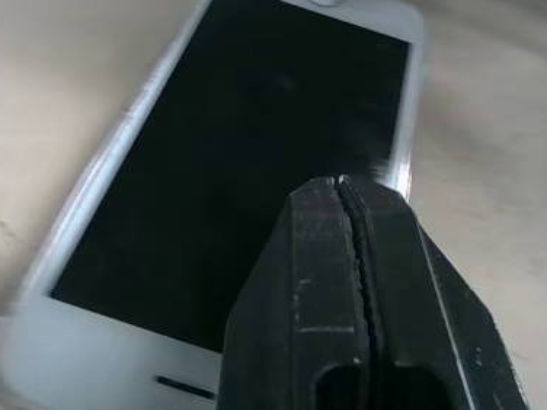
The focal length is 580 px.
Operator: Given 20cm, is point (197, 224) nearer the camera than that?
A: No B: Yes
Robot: B
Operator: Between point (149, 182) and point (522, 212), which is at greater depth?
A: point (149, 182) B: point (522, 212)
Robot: B
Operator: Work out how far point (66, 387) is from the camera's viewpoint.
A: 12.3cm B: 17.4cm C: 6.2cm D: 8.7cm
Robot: D
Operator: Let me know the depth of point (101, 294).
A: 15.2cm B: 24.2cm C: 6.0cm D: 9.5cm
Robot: D
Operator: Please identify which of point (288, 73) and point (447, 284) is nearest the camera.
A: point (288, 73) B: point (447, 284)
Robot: B
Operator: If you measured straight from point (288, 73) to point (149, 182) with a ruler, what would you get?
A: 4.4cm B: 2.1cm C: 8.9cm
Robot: A
